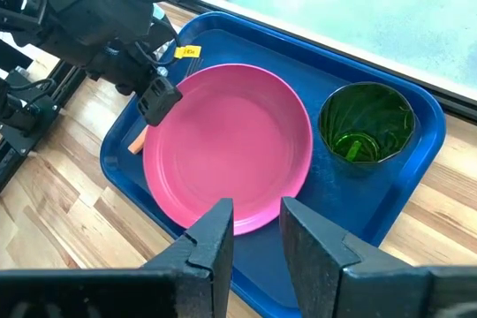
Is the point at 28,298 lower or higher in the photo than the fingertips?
lower
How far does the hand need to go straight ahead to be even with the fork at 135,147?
14.7 inches
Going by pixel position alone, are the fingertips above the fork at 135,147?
no
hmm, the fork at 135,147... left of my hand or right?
left
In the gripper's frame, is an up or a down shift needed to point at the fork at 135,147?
down
